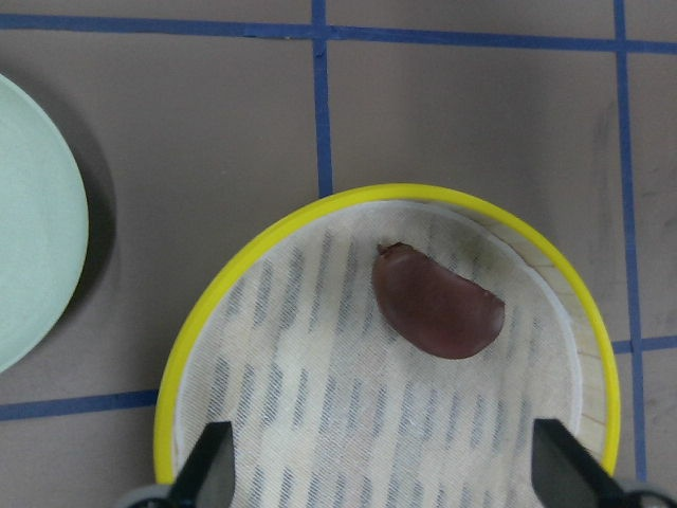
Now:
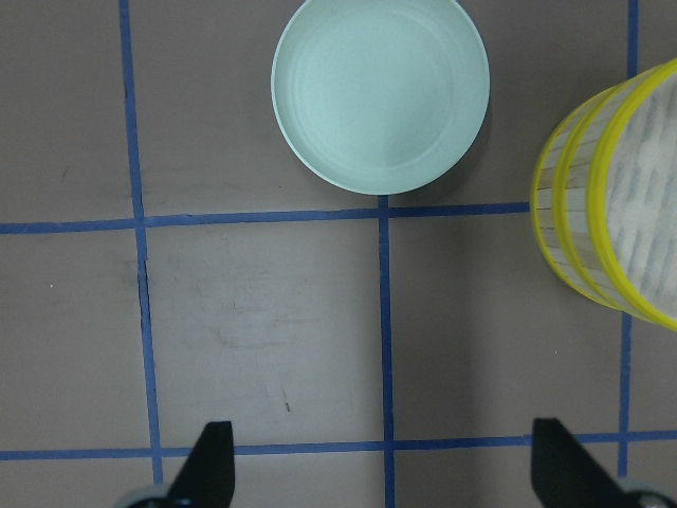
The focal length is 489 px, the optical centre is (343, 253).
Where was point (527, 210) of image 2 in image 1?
hidden
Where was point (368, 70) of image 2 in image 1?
out of view
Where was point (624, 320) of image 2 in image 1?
out of view
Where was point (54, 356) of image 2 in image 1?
out of view
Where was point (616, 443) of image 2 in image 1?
out of view
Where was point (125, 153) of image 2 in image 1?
out of view
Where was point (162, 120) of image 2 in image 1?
out of view
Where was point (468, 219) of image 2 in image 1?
[84, 420]
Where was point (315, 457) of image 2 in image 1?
out of view
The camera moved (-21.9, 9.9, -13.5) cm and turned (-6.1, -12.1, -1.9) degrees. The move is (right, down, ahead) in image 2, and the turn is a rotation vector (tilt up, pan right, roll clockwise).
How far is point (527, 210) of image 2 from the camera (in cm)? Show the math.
Match in image 1: hidden, so can't triangulate
Depth ≈ 47.8 cm
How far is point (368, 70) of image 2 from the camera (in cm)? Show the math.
Match in image 1: out of view, so can't triangulate
Depth ≈ 46.3 cm
